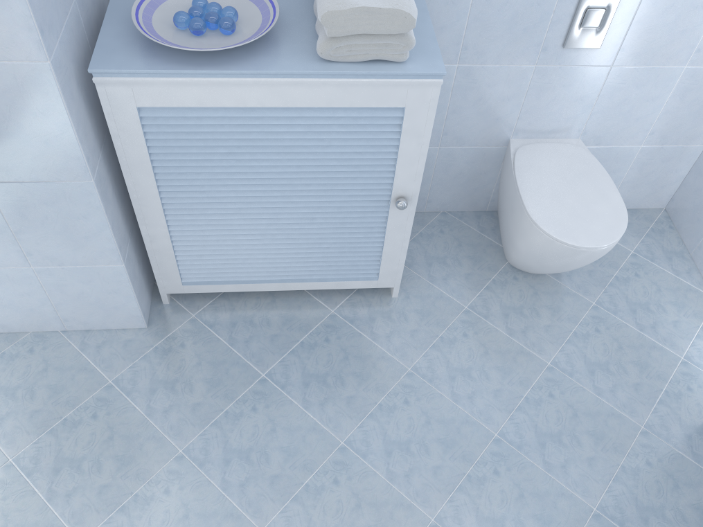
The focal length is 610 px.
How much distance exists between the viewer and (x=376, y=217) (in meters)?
1.85

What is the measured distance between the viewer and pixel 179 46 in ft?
4.57

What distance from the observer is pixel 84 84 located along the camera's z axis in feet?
4.78

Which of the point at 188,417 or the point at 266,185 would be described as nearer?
the point at 266,185

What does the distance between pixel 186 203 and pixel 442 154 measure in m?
0.95

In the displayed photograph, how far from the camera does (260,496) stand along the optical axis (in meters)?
1.71

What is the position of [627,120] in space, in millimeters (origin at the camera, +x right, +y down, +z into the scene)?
(969, -503, 2153)

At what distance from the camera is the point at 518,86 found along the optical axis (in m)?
2.00

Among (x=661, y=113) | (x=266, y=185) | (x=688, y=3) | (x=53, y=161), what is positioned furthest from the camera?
(x=661, y=113)

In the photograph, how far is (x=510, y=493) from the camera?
1.76m

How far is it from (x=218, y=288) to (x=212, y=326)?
0.42ft

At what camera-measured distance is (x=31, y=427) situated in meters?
1.80

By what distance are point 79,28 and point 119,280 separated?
72 centimetres

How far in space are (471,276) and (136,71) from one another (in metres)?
1.36

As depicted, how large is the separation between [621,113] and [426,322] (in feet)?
3.25

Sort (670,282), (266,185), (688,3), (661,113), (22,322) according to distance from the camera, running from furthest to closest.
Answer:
(670,282) > (661,113) > (22,322) > (688,3) > (266,185)

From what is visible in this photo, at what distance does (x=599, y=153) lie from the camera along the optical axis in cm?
227

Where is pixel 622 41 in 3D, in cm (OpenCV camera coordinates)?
(84, -69, 190)

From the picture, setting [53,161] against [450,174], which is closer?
[53,161]

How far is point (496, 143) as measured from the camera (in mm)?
2190

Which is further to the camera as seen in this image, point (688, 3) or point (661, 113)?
point (661, 113)

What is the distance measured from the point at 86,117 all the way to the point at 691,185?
214 centimetres

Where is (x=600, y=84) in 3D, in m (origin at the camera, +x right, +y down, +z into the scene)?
(0.82, -0.59, 2.02)
